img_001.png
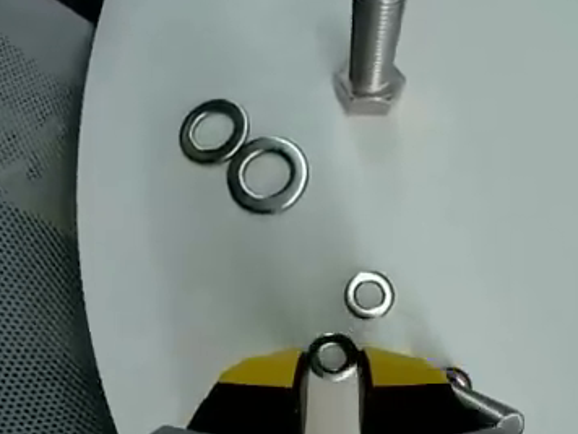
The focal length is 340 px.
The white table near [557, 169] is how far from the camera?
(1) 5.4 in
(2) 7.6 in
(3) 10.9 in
1
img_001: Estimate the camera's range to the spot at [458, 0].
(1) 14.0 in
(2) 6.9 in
2
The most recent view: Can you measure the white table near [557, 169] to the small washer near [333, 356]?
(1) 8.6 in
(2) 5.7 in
2
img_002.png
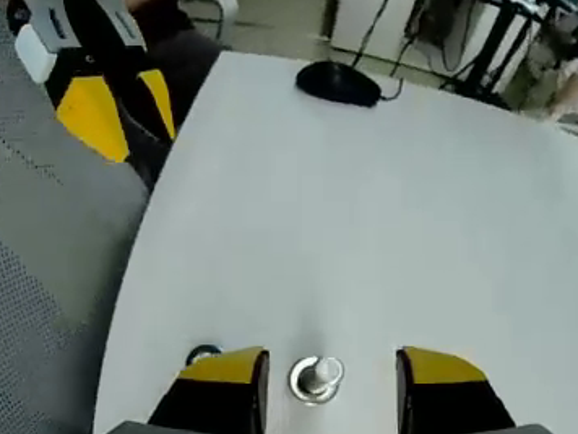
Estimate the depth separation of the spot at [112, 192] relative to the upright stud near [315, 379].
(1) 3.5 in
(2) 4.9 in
1
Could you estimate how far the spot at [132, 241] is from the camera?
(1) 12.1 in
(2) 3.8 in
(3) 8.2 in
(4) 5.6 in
1
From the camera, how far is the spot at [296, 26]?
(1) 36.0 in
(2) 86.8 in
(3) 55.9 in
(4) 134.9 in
2
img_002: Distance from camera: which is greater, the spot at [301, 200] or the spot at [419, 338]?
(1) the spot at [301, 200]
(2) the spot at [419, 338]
1
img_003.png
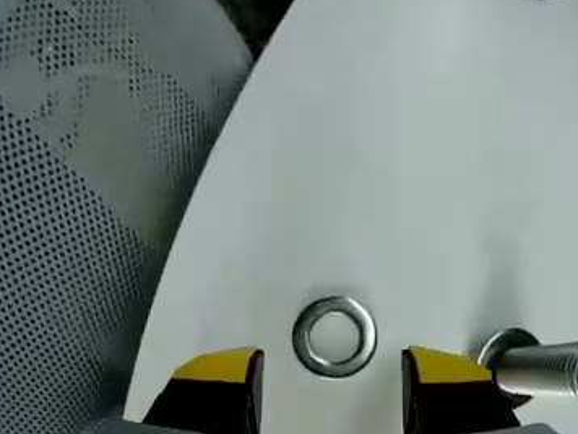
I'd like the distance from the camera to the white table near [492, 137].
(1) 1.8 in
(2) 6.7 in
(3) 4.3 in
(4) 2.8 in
2
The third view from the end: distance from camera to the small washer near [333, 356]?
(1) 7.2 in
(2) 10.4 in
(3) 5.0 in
3
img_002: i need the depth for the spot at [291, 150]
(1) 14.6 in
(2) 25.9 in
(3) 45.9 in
1
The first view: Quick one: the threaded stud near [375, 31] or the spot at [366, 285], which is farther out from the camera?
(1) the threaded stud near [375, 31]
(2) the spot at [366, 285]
2
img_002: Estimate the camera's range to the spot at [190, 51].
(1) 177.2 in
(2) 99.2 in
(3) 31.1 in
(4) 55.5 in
3
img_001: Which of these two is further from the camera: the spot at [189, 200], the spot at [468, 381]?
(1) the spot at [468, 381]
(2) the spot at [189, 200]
2
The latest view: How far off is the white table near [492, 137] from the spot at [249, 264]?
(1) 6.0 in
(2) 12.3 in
1
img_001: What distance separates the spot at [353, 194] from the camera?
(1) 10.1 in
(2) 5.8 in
2
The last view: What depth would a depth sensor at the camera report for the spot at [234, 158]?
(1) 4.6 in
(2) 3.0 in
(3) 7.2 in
3
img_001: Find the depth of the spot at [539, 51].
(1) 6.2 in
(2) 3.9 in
1
